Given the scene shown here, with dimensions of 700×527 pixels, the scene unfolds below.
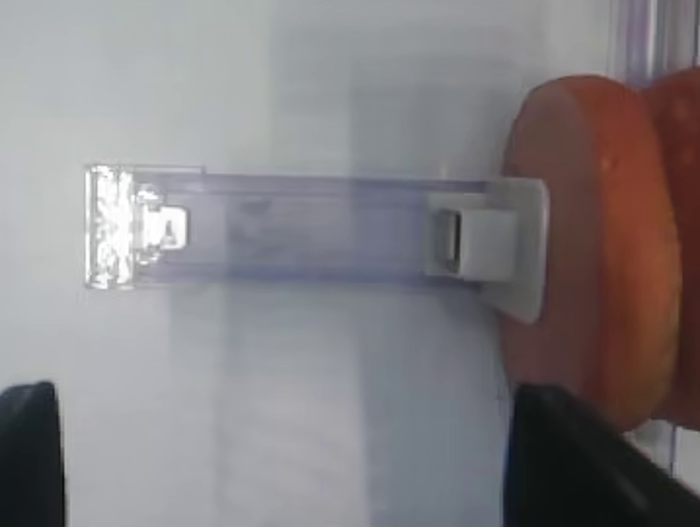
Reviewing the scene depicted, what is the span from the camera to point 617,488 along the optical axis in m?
0.093

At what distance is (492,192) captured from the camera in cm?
28.9

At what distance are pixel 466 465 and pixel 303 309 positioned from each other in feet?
0.245

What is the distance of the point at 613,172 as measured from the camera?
21.8 cm

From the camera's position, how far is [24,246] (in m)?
0.294

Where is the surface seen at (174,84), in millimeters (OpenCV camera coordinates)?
(-55, -56, 293)

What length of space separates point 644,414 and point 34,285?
0.182 metres

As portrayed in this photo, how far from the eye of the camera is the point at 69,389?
0.992 feet

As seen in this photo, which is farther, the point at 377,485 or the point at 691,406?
the point at 377,485

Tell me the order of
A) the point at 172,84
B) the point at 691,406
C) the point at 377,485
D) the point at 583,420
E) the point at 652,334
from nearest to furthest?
the point at 583,420, the point at 652,334, the point at 691,406, the point at 172,84, the point at 377,485

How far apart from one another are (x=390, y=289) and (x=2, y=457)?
0.220m

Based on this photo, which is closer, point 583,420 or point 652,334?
point 583,420

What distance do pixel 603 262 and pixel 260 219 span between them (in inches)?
4.73

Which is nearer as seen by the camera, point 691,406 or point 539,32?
point 691,406

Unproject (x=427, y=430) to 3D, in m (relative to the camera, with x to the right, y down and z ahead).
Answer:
(0.025, 0.054, 0.319)

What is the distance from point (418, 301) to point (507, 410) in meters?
0.047

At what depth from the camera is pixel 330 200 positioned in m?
0.304

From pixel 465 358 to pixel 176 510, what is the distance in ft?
0.347

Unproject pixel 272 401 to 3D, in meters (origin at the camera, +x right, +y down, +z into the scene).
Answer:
(-0.025, 0.044, 0.311)

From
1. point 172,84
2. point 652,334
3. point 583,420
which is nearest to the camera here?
point 583,420

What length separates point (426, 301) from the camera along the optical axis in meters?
0.312

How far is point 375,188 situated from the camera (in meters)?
0.305

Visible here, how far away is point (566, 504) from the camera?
101mm
